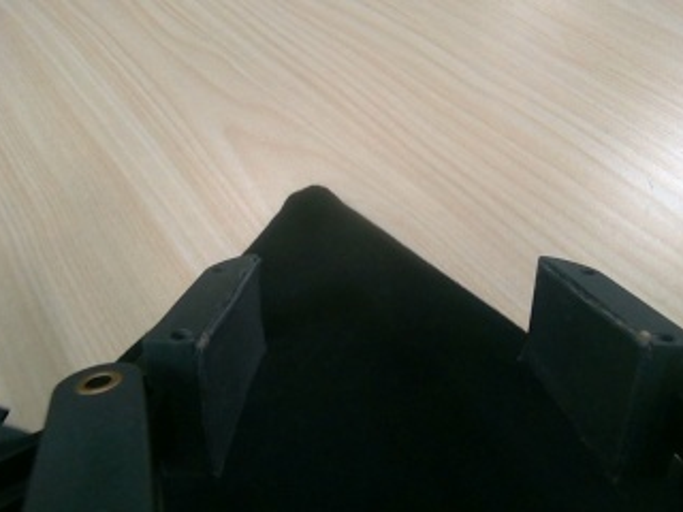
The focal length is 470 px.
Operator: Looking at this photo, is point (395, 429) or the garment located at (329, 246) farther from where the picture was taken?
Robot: garment located at (329, 246)
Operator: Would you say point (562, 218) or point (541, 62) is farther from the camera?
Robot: point (541, 62)
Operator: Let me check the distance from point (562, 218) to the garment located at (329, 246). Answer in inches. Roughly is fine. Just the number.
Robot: 4
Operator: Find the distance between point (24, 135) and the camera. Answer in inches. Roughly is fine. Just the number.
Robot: 9
